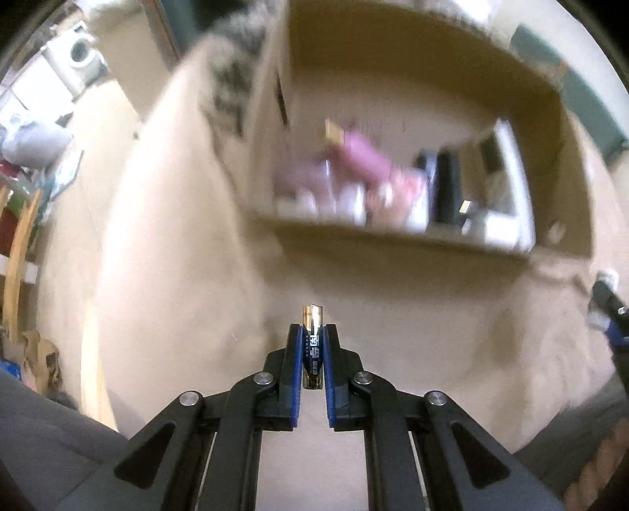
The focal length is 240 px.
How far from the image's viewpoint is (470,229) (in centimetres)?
16.6

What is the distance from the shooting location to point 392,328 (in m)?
0.17

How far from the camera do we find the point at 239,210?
0.595ft

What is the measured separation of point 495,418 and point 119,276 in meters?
0.37

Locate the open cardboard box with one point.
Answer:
(393,240)

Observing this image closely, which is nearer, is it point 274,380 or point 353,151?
point 274,380

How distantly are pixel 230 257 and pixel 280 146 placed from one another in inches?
3.70

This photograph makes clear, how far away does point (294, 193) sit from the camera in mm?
158

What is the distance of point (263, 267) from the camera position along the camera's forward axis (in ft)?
0.56

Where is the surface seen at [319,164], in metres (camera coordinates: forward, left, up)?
(0.161, -0.005, 0.073)

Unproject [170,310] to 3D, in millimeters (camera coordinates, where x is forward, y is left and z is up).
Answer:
(160, 108, -32)

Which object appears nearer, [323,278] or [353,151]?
[353,151]

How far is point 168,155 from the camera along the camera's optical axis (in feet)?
0.65

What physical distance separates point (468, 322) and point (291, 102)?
0.806ft

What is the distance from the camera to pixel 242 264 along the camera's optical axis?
0.17m

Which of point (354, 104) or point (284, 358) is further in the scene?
point (354, 104)

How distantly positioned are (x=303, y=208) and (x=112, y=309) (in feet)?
0.60

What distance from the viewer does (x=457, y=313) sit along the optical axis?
0.561 feet
